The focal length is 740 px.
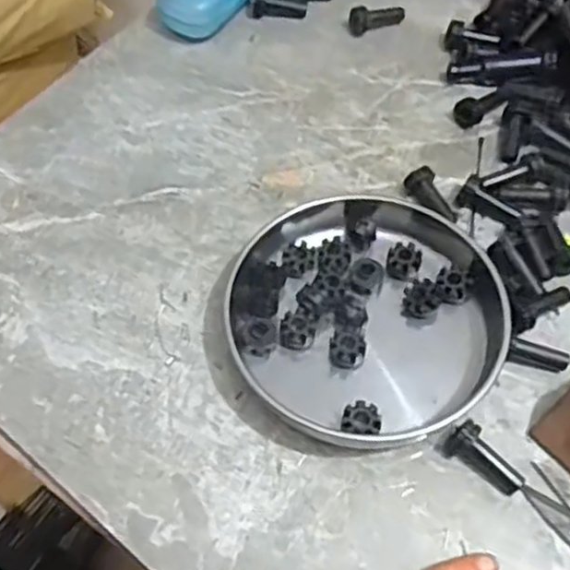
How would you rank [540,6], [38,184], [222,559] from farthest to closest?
[540,6], [38,184], [222,559]

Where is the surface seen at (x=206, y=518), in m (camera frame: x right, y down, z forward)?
(-0.037, 0.110, 0.346)

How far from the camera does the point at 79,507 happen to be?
1.155ft

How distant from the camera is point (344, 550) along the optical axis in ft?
1.128

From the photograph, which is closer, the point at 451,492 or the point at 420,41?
the point at 451,492

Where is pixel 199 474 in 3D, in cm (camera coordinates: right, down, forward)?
(-4.2, 9.2, 35.8)

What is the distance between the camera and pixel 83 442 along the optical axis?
0.365m

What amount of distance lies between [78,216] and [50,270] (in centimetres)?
3.9

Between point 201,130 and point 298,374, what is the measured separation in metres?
0.178

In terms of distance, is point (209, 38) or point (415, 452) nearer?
point (415, 452)

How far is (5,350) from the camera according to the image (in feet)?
1.272

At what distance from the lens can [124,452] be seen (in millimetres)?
362

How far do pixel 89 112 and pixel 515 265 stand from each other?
0.920 ft

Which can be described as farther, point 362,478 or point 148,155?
point 148,155

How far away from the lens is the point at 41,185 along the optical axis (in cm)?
44.3

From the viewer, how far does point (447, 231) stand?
42.0 centimetres

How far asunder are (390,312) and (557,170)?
0.449 feet

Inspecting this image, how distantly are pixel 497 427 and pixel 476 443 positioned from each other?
0.028 m

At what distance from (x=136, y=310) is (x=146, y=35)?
217 millimetres

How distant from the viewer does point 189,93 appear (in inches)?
19.07

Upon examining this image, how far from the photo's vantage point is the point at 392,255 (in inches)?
16.15

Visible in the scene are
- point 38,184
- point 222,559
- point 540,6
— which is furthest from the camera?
point 540,6

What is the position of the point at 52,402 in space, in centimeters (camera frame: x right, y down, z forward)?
(-11.9, 6.0, 37.4)
